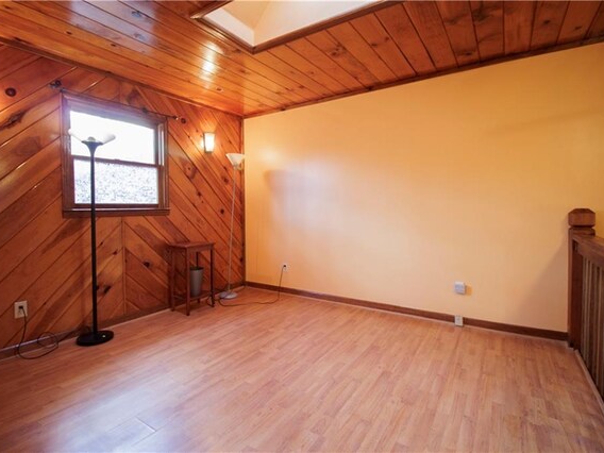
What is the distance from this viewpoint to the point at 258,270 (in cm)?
456

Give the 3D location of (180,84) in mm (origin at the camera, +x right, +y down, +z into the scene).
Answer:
(-1289, -1499, 3311)

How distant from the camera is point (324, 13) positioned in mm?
2264

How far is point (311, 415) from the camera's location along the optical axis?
1.81 m

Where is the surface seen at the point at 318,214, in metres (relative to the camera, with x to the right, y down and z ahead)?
(0.20, -0.15, 4.00)

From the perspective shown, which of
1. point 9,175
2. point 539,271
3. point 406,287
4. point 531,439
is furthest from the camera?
point 406,287

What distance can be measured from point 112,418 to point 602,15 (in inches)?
160

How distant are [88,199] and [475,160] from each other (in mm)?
3662

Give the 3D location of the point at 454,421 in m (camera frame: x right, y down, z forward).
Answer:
(0.84, 1.08, 1.78)

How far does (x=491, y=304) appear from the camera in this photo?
301 centimetres

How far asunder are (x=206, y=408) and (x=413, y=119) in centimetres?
313

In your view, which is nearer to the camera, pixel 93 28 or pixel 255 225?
pixel 93 28

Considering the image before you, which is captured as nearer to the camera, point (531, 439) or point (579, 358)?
point (531, 439)

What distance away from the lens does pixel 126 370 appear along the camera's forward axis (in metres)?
2.27

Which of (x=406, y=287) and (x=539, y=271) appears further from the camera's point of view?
(x=406, y=287)

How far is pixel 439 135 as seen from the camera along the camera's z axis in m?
3.18

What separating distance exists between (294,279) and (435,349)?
6.60ft

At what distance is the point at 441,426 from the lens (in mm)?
1733

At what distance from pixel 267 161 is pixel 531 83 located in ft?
9.66

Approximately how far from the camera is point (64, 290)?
273 centimetres

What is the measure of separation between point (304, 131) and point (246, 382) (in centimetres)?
299

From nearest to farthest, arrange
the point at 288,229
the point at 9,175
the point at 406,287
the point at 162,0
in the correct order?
the point at 162,0 → the point at 9,175 → the point at 406,287 → the point at 288,229

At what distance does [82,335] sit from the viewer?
279 centimetres
